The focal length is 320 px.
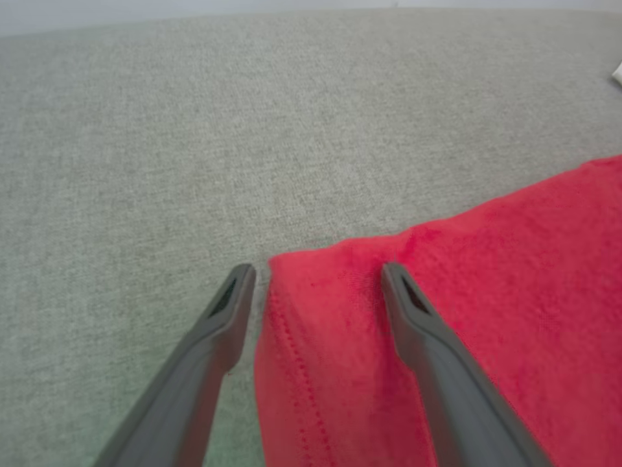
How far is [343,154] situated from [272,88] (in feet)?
0.178

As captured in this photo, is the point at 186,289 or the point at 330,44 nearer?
the point at 186,289

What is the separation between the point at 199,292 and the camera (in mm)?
102

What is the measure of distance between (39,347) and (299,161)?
110 millimetres

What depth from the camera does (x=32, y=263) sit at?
104mm

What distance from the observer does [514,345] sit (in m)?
0.100

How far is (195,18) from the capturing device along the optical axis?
196mm

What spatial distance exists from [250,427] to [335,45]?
0.643 ft

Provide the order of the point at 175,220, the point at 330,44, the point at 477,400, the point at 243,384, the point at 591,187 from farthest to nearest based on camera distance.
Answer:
the point at 330,44, the point at 591,187, the point at 175,220, the point at 243,384, the point at 477,400

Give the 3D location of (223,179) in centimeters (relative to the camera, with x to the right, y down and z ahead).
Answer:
(-3.4, -2.1, 12.6)

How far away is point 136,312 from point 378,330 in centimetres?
7.6

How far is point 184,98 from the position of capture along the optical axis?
0.494ft

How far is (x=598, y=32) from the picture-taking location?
24.2 cm

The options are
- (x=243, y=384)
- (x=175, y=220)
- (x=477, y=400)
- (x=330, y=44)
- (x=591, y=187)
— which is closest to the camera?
(x=477, y=400)

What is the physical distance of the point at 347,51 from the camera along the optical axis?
0.184m

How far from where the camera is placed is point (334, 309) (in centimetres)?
9.8

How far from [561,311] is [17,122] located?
23.5cm

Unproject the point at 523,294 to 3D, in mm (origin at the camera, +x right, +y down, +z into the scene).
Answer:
(75, 21, 109)

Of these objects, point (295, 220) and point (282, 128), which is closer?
point (295, 220)

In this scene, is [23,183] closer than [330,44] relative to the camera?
Yes

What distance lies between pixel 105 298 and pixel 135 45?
0.489ft

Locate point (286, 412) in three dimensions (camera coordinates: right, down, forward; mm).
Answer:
(-7, 50, 86)

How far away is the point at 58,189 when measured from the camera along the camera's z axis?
12.0cm
